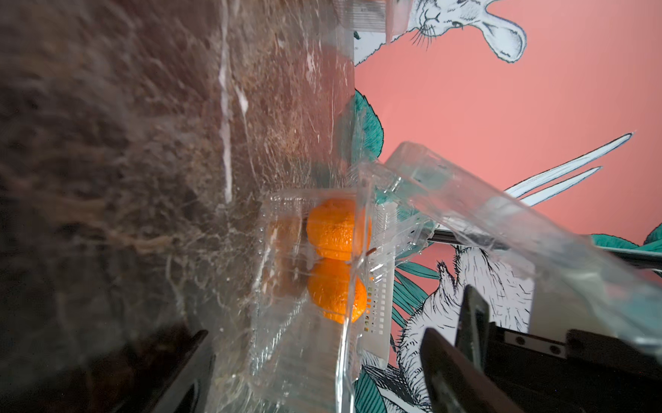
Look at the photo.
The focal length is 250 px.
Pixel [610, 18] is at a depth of 38.9 cm.
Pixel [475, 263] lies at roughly 88.9 cm from the camera.
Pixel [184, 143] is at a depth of 7.4 cm.
